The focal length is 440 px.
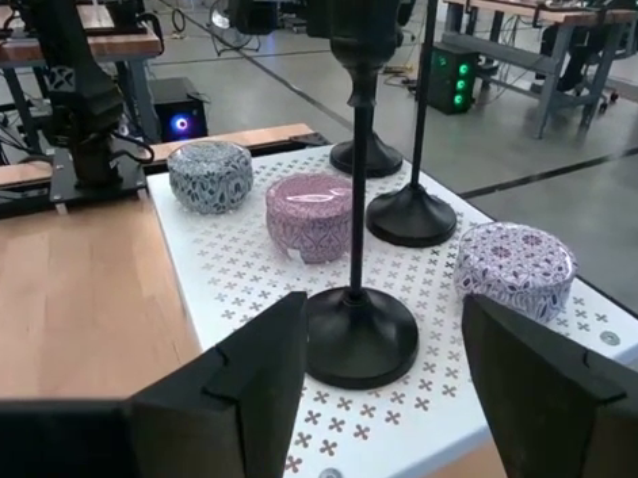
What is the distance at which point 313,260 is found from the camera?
0.28 metres

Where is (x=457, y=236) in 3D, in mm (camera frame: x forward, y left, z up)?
(313, -100, 2)

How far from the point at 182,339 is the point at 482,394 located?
38.9 cm

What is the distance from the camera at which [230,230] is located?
0.32 m

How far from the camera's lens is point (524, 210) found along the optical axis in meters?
2.26

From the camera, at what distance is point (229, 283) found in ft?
0.89

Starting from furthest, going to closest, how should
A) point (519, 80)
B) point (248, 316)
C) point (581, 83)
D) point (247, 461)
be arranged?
point (519, 80)
point (581, 83)
point (248, 316)
point (247, 461)

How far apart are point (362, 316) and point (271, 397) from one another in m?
0.14

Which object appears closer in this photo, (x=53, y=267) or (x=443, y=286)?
(x=443, y=286)

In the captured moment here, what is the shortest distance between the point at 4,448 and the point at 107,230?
2.016 feet

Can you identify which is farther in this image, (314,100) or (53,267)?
(314,100)

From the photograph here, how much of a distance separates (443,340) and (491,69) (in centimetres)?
383.4

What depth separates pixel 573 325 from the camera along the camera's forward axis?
0.24 metres

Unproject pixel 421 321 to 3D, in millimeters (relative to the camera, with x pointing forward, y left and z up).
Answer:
(242, -58, -46)

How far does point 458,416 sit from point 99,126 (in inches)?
23.81

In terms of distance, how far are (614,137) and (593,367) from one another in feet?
12.58

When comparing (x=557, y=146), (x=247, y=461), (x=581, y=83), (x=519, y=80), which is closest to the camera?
(x=247, y=461)

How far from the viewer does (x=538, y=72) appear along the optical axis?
2.95 meters

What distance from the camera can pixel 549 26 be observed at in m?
3.02

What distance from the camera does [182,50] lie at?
4879 mm

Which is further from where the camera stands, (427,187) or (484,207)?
(484,207)

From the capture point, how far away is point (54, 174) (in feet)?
2.23

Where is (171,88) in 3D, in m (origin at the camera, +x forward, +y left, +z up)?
(2.310, 0.756, 0.775)
